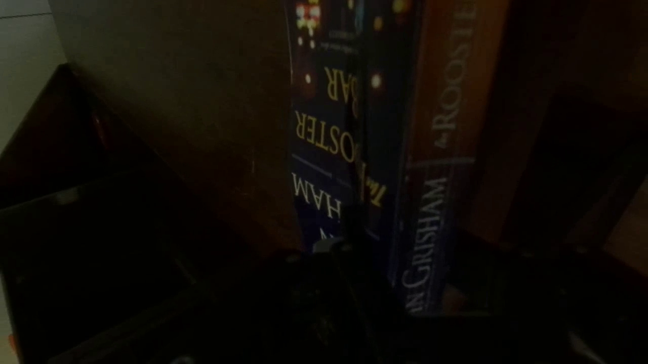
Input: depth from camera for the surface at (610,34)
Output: 11.2 cm.
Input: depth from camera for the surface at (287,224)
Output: 31.1 cm.
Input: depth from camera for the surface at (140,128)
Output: 57.8 cm.
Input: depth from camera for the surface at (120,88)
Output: 57.6 cm.
